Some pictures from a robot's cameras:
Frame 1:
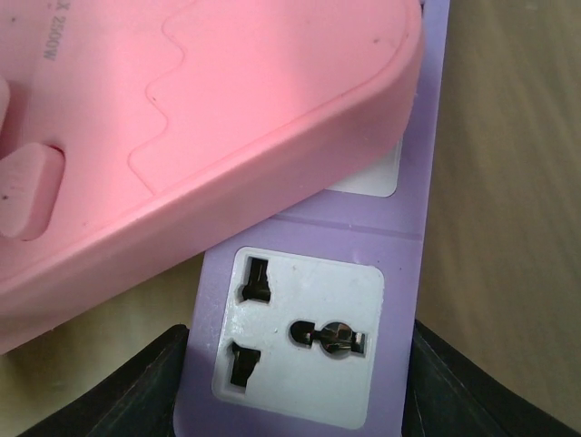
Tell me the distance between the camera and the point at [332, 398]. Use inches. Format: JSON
{"result_in": 2.8}
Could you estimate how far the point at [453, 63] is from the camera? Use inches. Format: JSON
{"result_in": 5.1}
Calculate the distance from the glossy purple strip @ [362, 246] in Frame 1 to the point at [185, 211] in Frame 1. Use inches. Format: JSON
{"result_in": 1.5}
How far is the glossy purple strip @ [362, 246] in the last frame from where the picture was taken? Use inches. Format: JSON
{"result_in": 2.9}
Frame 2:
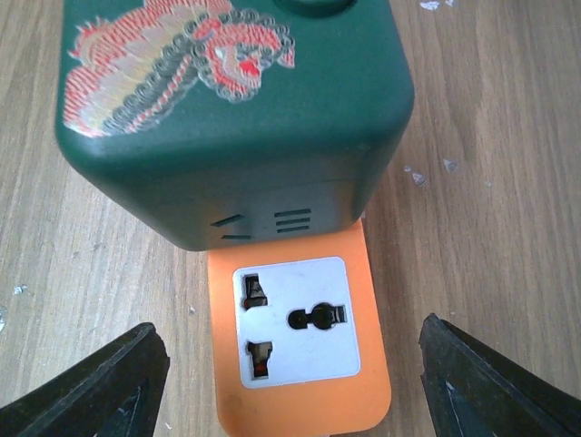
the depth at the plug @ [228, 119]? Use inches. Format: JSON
{"result_in": 2.0}
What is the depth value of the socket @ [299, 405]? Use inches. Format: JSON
{"result_in": 3.7}
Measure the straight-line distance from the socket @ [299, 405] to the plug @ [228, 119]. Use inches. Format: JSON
{"result_in": 3.0}
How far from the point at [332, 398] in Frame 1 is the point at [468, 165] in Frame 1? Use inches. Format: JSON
{"result_in": 3.7}
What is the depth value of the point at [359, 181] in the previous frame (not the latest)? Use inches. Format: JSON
{"result_in": 3.0}
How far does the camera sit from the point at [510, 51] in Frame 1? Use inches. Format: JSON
{"result_in": 5.2}
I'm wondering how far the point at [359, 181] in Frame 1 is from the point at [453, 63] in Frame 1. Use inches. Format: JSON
{"result_in": 3.3}
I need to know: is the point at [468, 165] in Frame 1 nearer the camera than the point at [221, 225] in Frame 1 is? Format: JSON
{"result": false}
